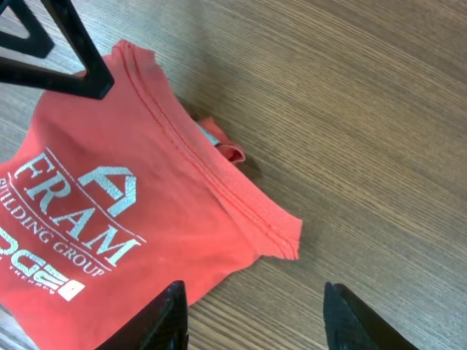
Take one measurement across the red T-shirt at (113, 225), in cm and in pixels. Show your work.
True size ≈ 19.9 cm
Opposite edges: (13, 313), (209, 141)
Size in pixels = √((209 - 13)² + (313 - 141)²) = 261 px
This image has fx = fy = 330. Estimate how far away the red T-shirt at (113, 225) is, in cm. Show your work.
Depth = focal length · true size / size in pixels = 330 · 19.9 / 261 = 25.2 cm
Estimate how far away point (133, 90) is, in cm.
23.1
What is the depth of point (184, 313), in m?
0.090
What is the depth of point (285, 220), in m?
0.239
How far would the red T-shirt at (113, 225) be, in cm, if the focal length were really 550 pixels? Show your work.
Depth = focal length · true size / size in pixels = 550 · 19.9 / 261 = 41.9 cm
